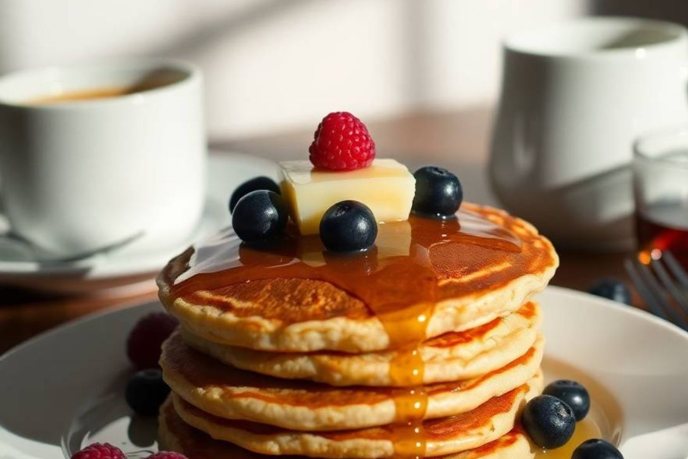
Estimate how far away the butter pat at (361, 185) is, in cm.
70.0
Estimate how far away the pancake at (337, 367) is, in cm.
66.4
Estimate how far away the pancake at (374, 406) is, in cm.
66.3
